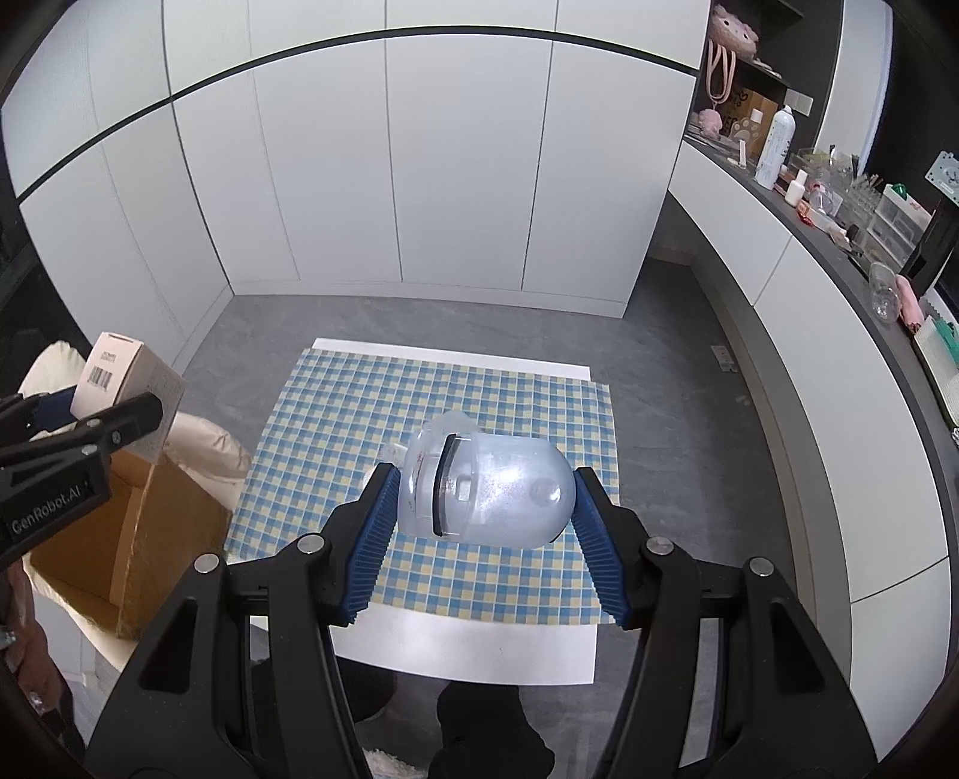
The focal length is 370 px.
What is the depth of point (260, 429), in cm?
105.4
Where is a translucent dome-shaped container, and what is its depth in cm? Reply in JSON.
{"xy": [497, 491], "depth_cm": 10.5}
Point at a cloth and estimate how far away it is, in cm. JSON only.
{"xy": [359, 408], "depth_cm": 59.9}
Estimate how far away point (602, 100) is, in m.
0.796
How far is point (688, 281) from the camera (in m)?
1.683
